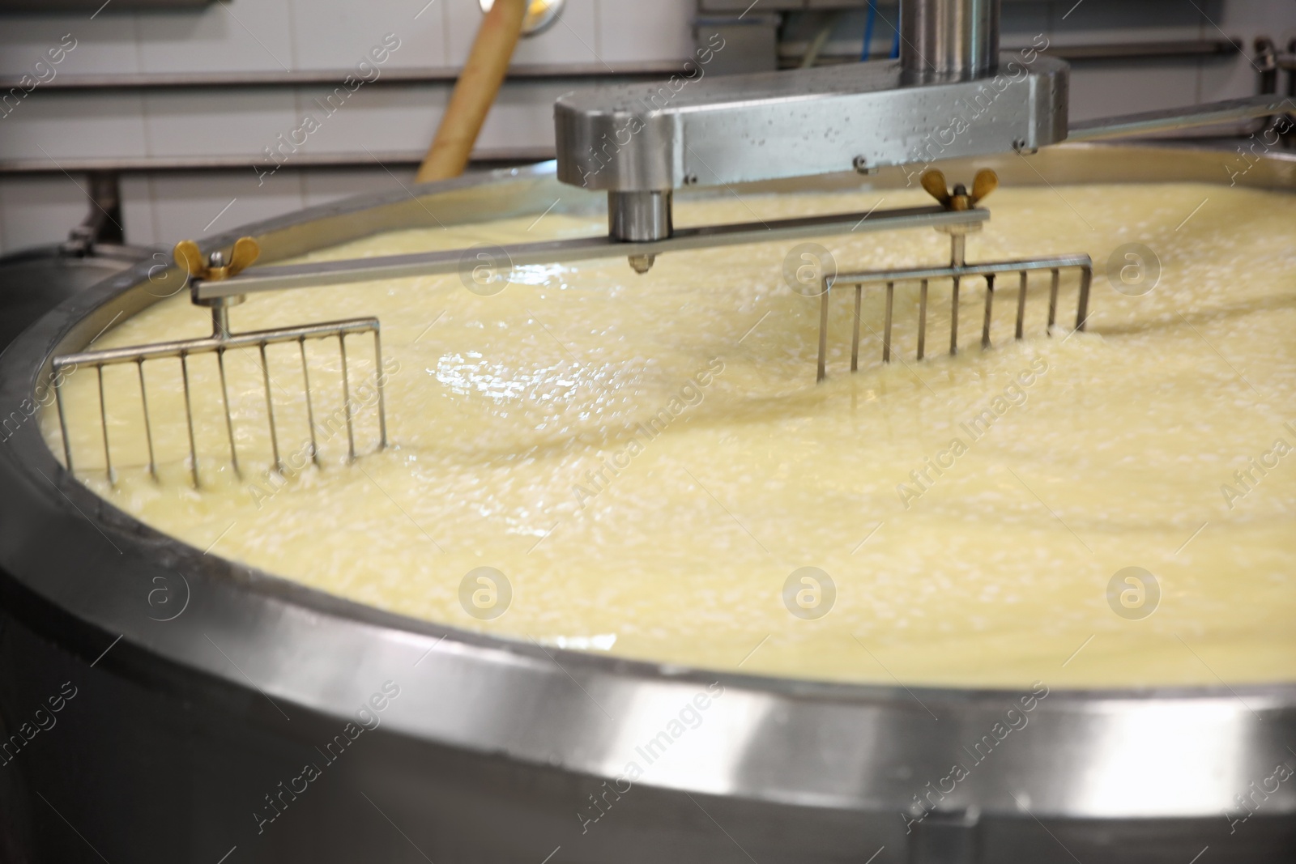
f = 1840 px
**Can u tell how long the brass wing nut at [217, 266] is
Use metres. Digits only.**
0.07

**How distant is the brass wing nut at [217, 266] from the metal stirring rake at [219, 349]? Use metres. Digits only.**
0.09

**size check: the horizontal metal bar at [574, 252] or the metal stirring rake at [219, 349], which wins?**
horizontal metal bar

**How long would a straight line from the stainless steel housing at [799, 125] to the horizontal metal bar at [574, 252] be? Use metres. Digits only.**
0.23

